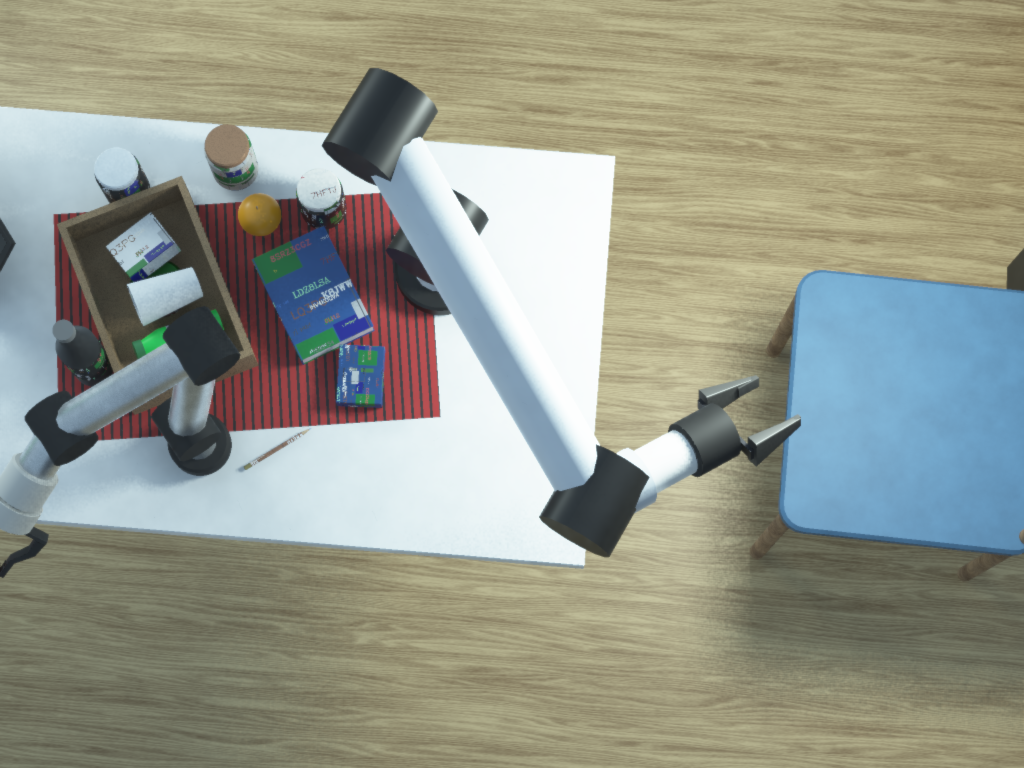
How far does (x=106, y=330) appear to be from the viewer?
10.187ft

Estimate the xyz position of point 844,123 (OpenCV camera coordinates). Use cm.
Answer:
(63.6, -49.8, 397.8)

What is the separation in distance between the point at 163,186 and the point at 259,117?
86.1 cm

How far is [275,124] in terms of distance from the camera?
396.9 centimetres

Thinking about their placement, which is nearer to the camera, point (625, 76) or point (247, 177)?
point (247, 177)

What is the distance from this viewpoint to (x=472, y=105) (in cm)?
398.0

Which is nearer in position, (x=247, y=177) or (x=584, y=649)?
(x=247, y=177)

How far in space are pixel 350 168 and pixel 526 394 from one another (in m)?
0.37

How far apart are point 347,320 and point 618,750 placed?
1042 millimetres

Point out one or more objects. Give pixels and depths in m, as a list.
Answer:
- jar [119, 174]: 3.103 m
- box [360, 376]: 3.124 m

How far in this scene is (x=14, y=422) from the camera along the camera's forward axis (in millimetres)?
3134

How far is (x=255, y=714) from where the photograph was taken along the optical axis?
372.5 centimetres

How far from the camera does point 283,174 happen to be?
10.574ft

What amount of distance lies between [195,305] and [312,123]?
0.89m

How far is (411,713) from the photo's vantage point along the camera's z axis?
12.229ft

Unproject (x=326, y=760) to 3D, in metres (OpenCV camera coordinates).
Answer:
(-0.331, 0.671, 3.708)

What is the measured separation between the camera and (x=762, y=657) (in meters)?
3.75
